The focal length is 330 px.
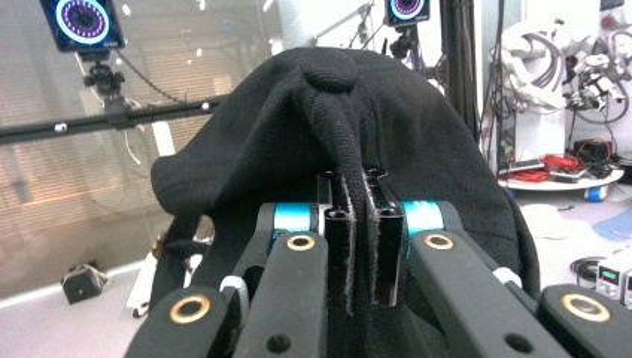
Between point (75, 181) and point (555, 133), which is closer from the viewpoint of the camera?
point (75, 181)

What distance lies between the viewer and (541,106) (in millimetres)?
2342

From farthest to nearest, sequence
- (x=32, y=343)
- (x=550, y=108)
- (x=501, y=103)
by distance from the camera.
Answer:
1. (x=501, y=103)
2. (x=550, y=108)
3. (x=32, y=343)

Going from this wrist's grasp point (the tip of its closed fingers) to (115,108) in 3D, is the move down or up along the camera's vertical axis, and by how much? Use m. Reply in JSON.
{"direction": "up", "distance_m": 0.188}

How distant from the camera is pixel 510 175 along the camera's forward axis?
254.6cm

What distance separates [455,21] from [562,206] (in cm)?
185.1

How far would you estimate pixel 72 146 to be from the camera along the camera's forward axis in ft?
6.288

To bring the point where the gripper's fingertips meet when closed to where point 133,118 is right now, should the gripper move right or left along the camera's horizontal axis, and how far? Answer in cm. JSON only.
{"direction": "left", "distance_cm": 49.2}

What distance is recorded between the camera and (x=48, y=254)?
2.008 metres

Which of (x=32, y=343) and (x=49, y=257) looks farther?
(x=49, y=257)

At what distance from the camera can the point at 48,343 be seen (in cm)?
160.7

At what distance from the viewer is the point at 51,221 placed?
1.971 metres

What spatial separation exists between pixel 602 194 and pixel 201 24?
285.5 cm

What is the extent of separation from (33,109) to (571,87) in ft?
11.500

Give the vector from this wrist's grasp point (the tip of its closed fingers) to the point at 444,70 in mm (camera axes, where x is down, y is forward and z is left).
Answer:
(-373, 988, -430)

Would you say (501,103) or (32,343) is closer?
(32,343)

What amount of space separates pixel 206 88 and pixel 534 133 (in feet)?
8.025

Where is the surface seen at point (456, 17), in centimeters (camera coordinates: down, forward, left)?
(-52.6, 105.1, -46.0)

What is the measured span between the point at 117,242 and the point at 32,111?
91.0 centimetres

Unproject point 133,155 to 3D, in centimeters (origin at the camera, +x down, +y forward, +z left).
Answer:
(-14.3, 204.0, 115.5)

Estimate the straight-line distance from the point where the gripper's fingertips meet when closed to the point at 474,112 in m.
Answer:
1.166

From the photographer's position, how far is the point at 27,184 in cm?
188.9

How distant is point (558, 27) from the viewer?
237.1cm

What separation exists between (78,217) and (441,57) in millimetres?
2226

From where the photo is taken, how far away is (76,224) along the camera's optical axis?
79.64 inches

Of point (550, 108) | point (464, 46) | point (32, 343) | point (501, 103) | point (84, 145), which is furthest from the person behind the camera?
point (501, 103)

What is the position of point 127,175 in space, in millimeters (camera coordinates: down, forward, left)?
(-20, 2053, 1200)
